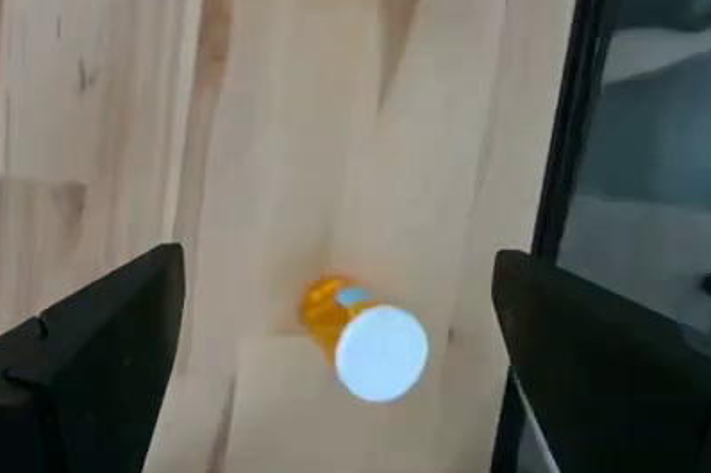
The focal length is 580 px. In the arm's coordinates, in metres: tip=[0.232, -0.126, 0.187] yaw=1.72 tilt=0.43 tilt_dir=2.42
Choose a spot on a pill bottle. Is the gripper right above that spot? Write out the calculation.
Pill bottle: at (368, 334)
Where the gripper would land: (188, 187)
Gap right in the picture ≈ 0.072 m
Gap up in the picture ≈ -0.065 m
Picture right, in the arm's axes = (cos(yaw), sin(yaw)) = (cos(1.72), sin(1.72)) = (-0.149, 0.989)
Picture up, in the arm's axes = (-sin(yaw), cos(yaw)) = (-0.989, -0.149)
Move = gap right * picture right + gap up * picture up = 0.072 * (-0.149, 0.989) + (-0.065) * (-0.989, -0.149) = (0.054, 0.081) m
Target = tip + move = (0.232, -0.126) + (0.054, 0.081) = (0.286, -0.045) m
Distance to move = sqrt(0.054^2 + 0.081^2) = 0.097 m
Lined up (within 0.02 m)? 0.097 >= 0.02, so no
